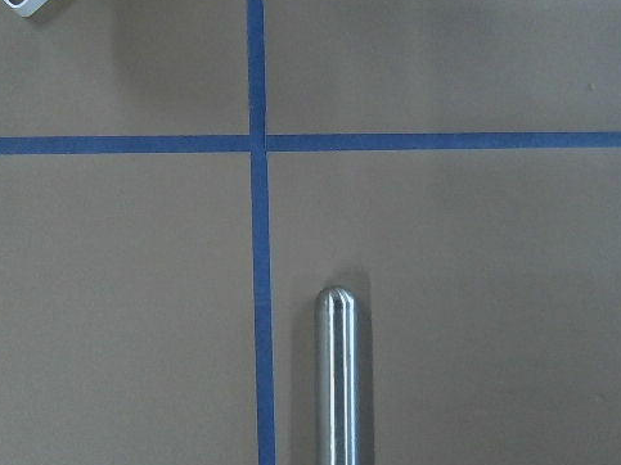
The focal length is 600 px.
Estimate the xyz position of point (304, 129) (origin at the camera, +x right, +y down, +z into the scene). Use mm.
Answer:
(-4, -61, 351)

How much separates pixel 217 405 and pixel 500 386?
0.170 m

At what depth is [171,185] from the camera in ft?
1.120

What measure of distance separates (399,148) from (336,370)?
0.446 ft

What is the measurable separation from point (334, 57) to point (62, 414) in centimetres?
25.8

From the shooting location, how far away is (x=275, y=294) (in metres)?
0.348

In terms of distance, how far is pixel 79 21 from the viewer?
33.6 centimetres

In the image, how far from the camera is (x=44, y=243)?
1.091ft

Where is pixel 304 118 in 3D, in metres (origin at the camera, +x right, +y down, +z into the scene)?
(-0.004, -0.067, 0.351)

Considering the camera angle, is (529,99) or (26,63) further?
(529,99)

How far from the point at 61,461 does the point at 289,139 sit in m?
0.224

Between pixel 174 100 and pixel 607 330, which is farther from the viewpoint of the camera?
pixel 607 330

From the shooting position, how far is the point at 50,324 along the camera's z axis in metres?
0.333

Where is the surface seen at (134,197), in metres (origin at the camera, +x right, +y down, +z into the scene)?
(-0.100, -0.020, 0.339)

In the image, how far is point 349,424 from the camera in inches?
13.67

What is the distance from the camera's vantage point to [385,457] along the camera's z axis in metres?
0.355

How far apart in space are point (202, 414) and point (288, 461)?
5.8cm

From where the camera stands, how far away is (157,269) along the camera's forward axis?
1.116ft

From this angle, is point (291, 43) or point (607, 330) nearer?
point (291, 43)

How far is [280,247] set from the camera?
13.74 inches

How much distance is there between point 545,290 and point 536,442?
9.3cm
